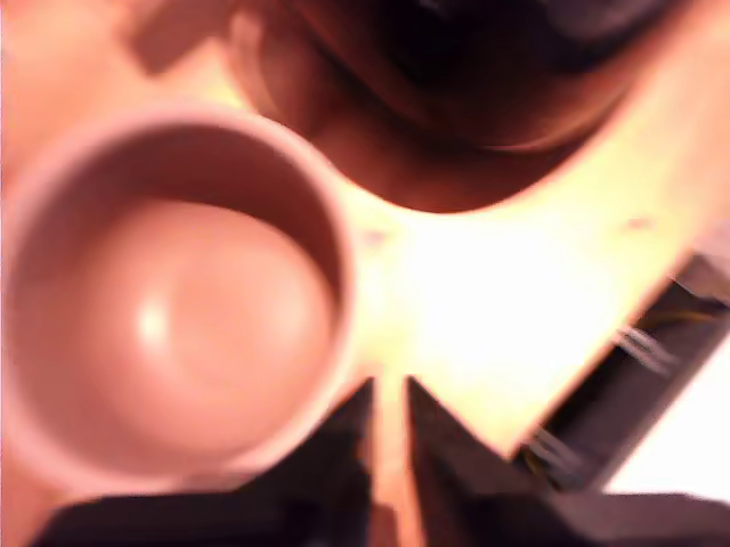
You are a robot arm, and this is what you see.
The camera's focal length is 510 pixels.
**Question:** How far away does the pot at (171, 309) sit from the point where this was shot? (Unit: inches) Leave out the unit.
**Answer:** 12.1

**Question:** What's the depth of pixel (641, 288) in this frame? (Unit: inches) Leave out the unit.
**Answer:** 12.9

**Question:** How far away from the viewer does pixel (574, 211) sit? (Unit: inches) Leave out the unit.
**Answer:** 13.4

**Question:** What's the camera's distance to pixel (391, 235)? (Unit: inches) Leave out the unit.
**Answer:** 13.7

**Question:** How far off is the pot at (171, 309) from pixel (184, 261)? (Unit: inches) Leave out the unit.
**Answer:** 1.2

